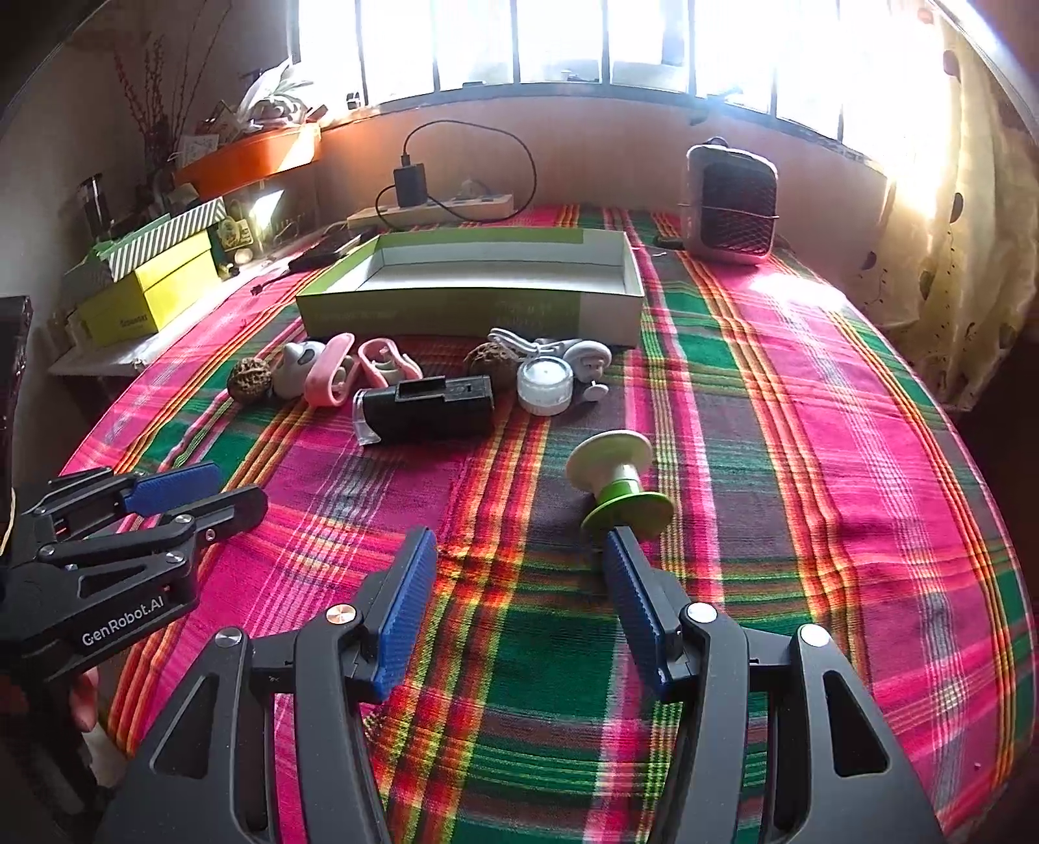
- the small heater compared to the empty green-and-white box, nearer: The empty green-and-white box
- the white round jar distance from viewpoint: 19 centimetres
- depth of the green-white spool: 13 centimetres
- depth at the plaid cloth: 17 centimetres
